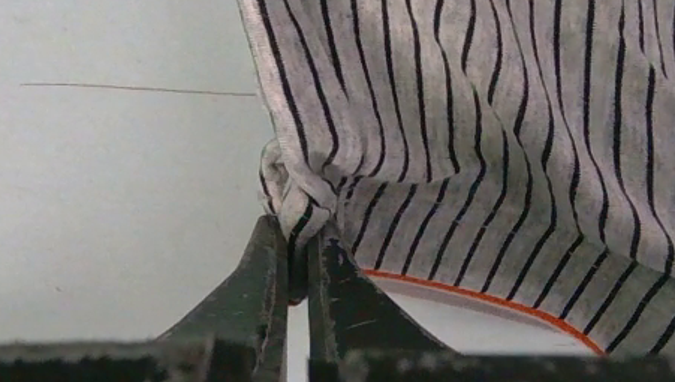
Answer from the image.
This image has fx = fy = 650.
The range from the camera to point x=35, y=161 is 145 mm.
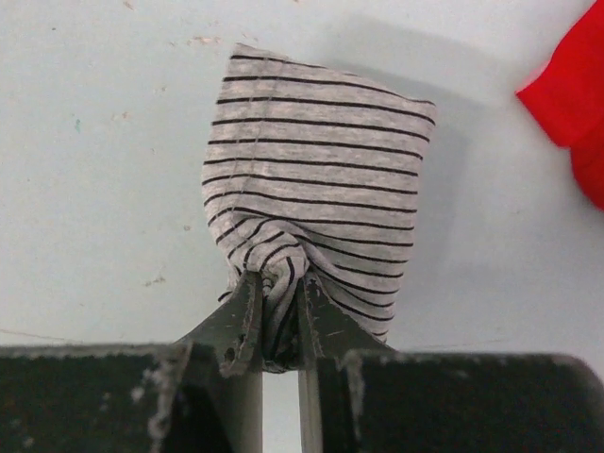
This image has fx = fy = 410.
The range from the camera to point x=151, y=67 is 153 mm.
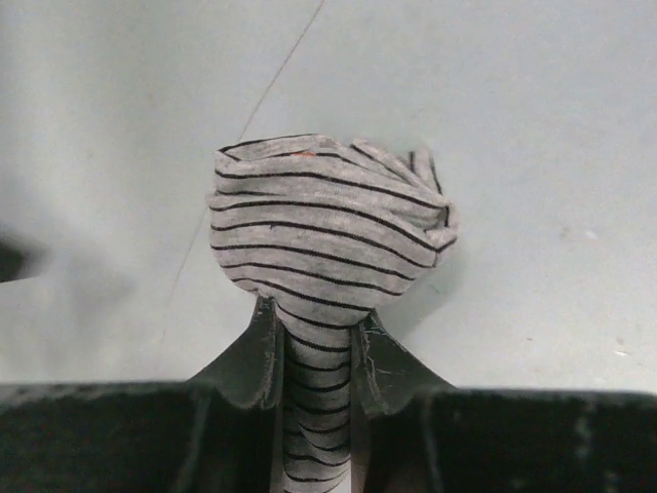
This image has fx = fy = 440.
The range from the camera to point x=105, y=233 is 239 mm.
